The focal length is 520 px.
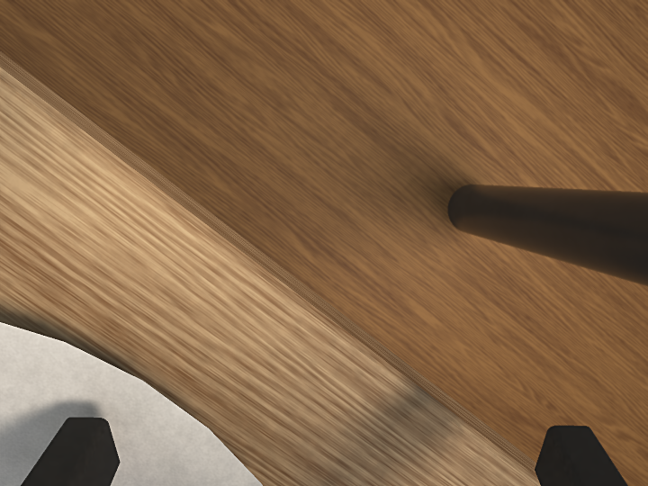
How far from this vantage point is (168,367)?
141mm

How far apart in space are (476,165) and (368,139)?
0.669 feet

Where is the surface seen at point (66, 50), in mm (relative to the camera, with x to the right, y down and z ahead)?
(-420, -313, 843)

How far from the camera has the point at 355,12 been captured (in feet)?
2.898

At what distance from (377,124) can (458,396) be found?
0.536 m

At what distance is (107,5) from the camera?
2.760 feet

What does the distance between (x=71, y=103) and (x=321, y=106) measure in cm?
41.5

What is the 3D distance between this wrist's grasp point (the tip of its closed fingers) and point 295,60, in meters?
0.844

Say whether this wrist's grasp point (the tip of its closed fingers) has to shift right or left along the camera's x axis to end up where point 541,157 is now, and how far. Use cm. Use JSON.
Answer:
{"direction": "right", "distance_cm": 39.8}

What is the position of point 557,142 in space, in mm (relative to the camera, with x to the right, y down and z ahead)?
(428, -184, 951)

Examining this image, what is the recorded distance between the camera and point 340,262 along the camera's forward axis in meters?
0.937

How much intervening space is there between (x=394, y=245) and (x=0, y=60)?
32.90 inches

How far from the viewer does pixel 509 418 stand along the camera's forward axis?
3.323 ft

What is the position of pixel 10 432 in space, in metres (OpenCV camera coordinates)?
(-0.078, 0.047, 0.129)

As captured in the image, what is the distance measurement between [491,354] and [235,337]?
93.6cm

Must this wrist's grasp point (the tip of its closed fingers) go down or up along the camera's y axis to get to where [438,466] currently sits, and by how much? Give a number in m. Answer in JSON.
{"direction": "down", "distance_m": 0.019}

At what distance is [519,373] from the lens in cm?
100.3

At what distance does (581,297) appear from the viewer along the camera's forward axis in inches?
39.21

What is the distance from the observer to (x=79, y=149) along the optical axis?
132 millimetres

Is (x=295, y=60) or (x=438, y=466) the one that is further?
(x=295, y=60)

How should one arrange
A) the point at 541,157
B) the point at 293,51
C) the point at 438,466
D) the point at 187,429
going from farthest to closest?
1. the point at 541,157
2. the point at 293,51
3. the point at 438,466
4. the point at 187,429

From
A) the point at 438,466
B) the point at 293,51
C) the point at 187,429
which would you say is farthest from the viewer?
the point at 293,51

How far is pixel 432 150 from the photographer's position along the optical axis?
0.928m

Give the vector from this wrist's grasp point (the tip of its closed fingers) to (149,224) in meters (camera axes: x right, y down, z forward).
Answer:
(-0.046, -0.052, 0.015)

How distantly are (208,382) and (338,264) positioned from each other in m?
0.796

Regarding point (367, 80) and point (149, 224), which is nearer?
point (149, 224)

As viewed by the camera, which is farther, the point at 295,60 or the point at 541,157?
the point at 541,157
